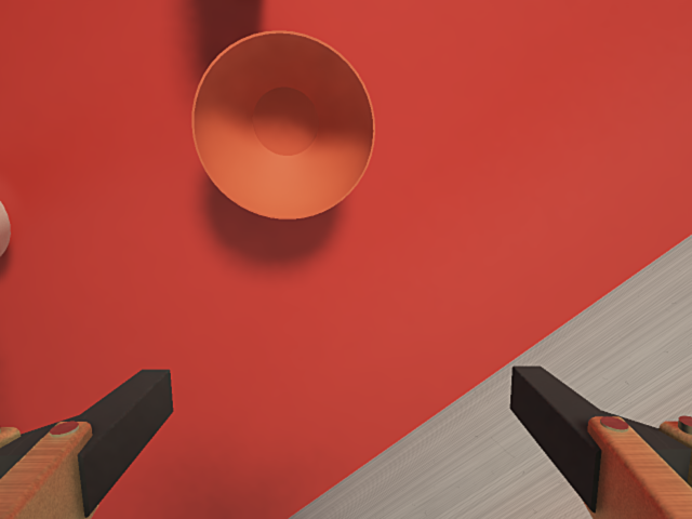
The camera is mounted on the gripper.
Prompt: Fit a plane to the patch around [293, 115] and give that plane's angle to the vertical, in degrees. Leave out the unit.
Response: 90

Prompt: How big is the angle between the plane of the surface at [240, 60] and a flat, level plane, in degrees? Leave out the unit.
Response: 63

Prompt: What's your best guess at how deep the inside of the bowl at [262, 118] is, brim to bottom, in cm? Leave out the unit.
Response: 5.3

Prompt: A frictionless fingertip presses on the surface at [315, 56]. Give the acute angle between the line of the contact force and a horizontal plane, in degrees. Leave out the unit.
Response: 27

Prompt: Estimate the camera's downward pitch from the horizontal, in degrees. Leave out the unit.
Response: 63

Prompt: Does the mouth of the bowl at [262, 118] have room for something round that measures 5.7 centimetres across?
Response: yes

